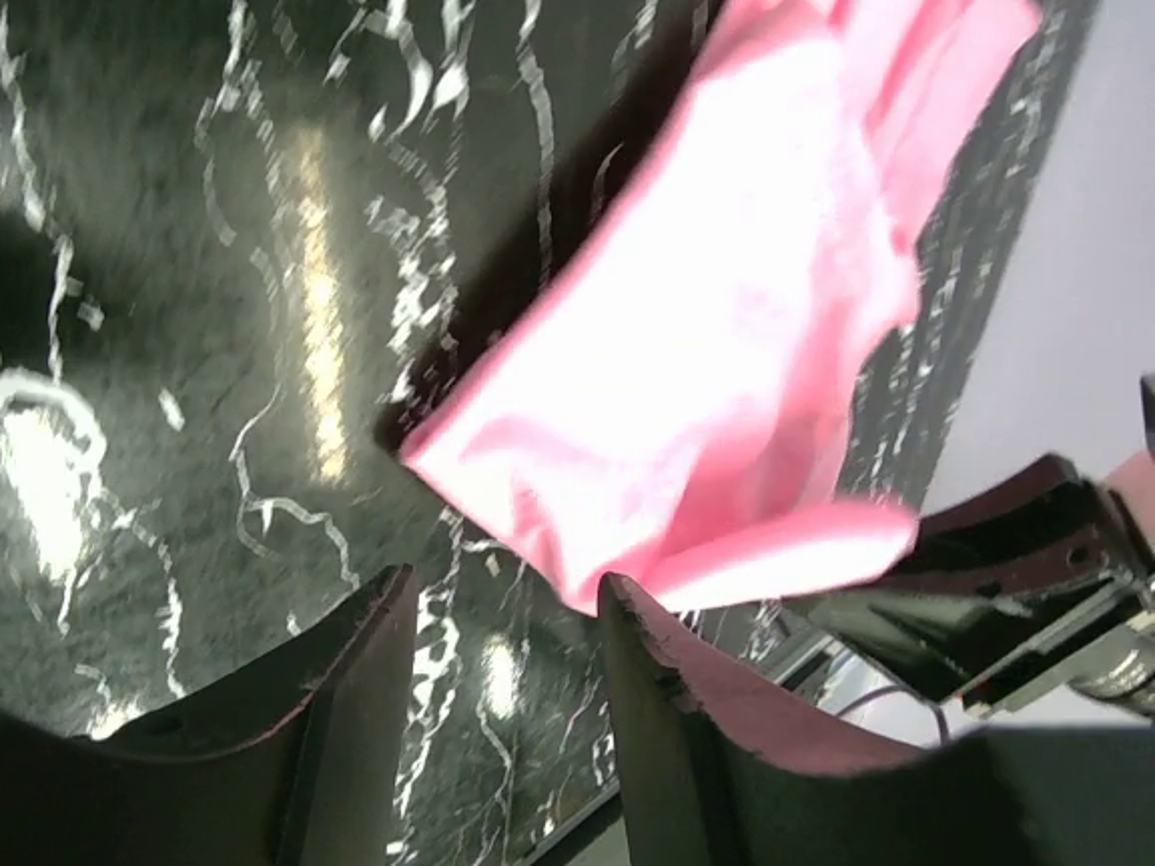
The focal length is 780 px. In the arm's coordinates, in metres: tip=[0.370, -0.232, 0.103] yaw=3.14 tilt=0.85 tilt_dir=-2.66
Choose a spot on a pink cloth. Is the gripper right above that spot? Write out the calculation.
Pink cloth: pixel (648, 436)
Where the gripper would land: (266, 441)
Offset right in the image ≈ 0.130 m
Offset up in the image ≈ -0.030 m
Image right, in the arm's axes = (cos(yaw), sin(yaw)) = (cos(3.14), sin(3.14)) = (-1.000, 0.002)
Image up, in the arm's axes = (-sin(yaw), cos(yaw)) = (-0.002, -1.000)
Move = offset right * image right + offset up * image up = 0.130 * (-1.000, 0.002) + (-0.030) * (-0.002, -1.000) = (-0.130, 0.030) m
Goal = tip + move = (0.370, -0.232) + (-0.130, 0.030) = (0.240, -0.202) m
Distance to move = sqrt((-0.130)^2 + 0.030^2) = 0.133 m
Lined up (within 0.02 m)? 0.133 >= 0.02, so no
